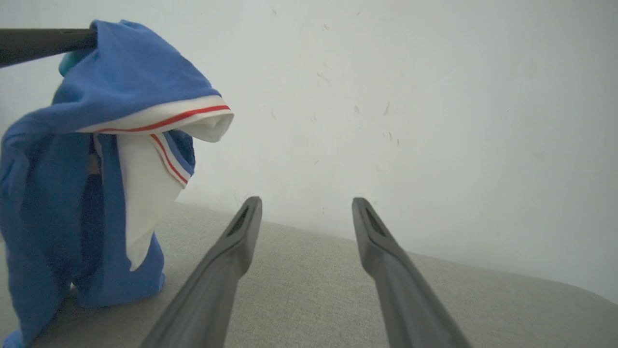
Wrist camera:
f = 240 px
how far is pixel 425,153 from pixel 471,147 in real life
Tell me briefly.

Looks like 0.086m.

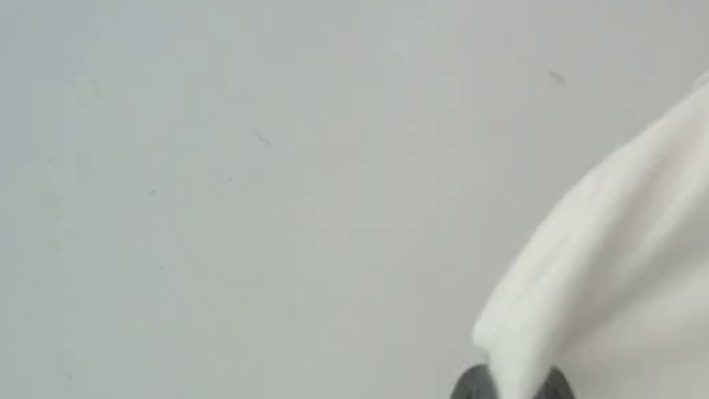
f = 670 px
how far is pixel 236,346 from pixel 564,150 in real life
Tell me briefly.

Looks like 0.260m.

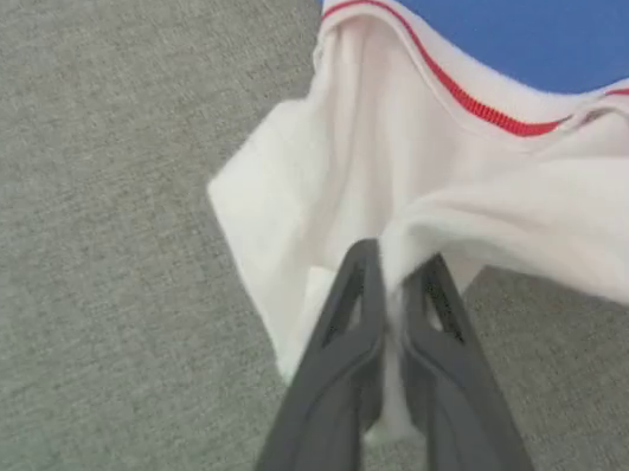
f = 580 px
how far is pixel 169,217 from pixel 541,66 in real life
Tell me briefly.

Looks like 0.112m.

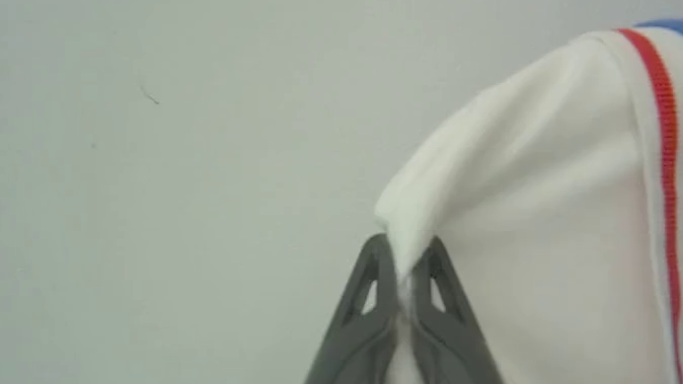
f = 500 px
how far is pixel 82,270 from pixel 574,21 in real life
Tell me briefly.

Looks like 0.257m.

